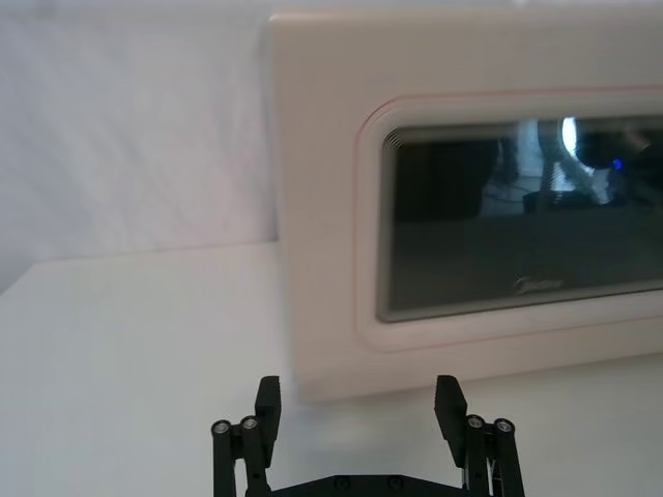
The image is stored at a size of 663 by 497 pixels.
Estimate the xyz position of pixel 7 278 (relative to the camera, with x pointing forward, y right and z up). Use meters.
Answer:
(0.493, -0.397, -0.036)

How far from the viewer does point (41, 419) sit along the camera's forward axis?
297mm

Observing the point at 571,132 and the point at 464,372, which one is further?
the point at 464,372

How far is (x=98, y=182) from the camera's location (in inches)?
18.28

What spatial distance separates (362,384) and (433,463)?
0.069m

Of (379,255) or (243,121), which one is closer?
(379,255)

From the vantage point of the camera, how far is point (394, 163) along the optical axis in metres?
0.213

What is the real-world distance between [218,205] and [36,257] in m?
0.224

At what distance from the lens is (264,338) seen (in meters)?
0.377

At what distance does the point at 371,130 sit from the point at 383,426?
0.212 meters

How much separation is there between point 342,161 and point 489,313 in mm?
154

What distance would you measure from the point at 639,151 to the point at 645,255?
0.277 feet

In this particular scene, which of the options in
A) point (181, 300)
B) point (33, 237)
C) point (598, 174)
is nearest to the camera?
point (598, 174)

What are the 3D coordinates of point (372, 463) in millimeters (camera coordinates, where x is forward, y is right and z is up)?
(273, 25, -144)

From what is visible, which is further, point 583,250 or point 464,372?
point 464,372

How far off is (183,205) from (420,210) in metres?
0.353

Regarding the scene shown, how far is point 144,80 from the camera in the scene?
425 millimetres

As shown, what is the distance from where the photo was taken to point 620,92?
0.211m

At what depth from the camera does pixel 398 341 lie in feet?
0.903

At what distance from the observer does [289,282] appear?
23.5 cm

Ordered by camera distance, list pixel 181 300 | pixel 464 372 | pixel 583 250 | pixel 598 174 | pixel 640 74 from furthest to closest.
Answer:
pixel 181 300 > pixel 464 372 > pixel 583 250 > pixel 598 174 > pixel 640 74

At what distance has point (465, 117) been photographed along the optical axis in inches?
8.05

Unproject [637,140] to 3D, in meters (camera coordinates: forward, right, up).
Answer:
(0.234, 0.174, 0.062)
